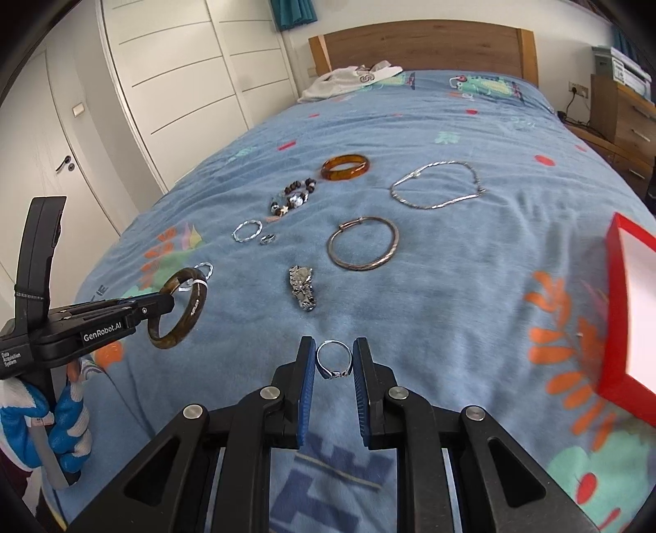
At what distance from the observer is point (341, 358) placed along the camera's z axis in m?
0.169

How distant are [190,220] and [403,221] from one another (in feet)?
1.180

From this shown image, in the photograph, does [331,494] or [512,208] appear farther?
[512,208]

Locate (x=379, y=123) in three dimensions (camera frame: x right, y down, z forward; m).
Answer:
(0.109, -0.377, 0.522)

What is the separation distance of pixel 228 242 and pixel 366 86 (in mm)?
1276

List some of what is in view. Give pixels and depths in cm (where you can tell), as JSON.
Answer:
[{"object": "amber bangle", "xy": [345, 166]}, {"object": "small ring", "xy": [334, 361]}, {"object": "red box", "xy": [632, 324]}, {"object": "blue bed", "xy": [451, 287], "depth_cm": 17.9}]

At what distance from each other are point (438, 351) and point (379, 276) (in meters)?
0.082

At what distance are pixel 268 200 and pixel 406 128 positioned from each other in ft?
1.167

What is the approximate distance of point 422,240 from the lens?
22.3 centimetres

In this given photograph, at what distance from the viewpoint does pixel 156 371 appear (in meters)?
0.196

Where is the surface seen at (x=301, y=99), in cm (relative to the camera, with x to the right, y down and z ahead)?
(-18.6, -103.3, 118.0)

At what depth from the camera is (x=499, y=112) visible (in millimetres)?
552

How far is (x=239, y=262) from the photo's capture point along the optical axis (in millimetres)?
278

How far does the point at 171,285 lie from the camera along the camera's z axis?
0.196 m

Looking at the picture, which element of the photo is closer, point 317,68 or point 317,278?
point 317,278

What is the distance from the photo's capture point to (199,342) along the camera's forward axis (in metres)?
0.214

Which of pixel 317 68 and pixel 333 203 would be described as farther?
pixel 317 68

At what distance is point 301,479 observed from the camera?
0.403 ft
